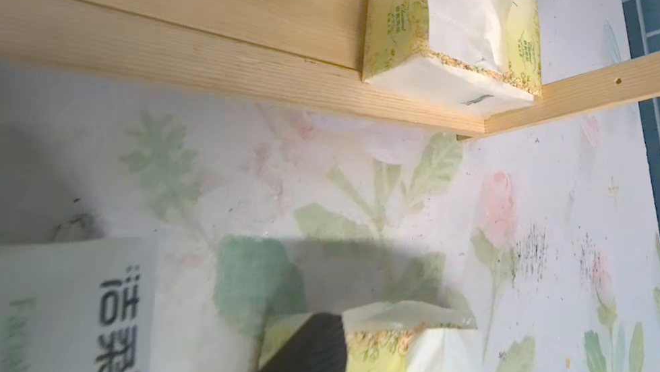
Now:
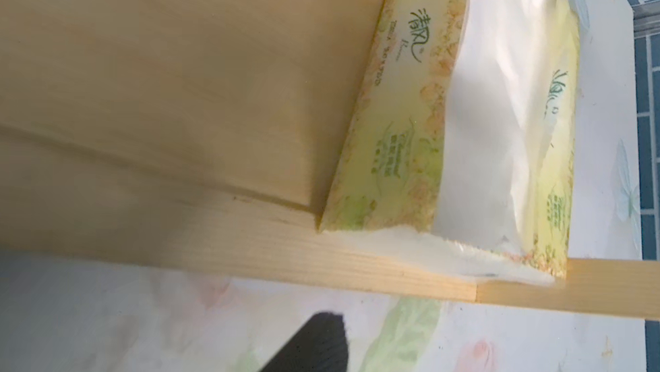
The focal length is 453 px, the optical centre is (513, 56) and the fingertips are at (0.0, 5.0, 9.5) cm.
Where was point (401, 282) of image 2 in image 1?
[426, 117]
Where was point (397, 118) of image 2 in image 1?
out of view
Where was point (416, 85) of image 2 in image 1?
out of view
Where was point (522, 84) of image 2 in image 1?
out of view
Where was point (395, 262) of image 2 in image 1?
[419, 104]
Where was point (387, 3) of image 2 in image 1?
out of view
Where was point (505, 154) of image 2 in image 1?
[477, 9]
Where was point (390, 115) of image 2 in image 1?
out of view
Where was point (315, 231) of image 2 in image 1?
[361, 81]
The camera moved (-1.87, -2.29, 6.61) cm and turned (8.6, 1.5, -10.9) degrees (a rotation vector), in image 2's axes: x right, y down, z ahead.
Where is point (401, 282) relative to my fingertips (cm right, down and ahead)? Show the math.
Same point in image 1: (426, 117)
Lens distortion: small, but non-square pixels can throw off triangulation
Depth ≈ 18.3 cm
Right of the camera ≈ -4.5 cm
Down from the camera ≈ 8.5 cm
Offset = (right, down, depth) - fingertips = (-4.5, 8.5, 18.3) - (0.0, 5.0, 9.5) = (-4.5, 3.5, 8.8) cm
Would closing now pinch that exact spot? no
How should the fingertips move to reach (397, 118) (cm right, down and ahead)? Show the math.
Same point in image 1: out of view, so can't triangulate
Depth ≈ 14.7 cm
Right of the camera ≈ -3.7 cm
Down from the camera ≈ 1.8 cm
Offset = (right, down, depth) - fingertips = (-3.7, 1.8, 14.7) - (0.0, 5.0, 9.5) = (-3.7, -3.2, 5.2) cm
Would closing now pinch that exact spot? no
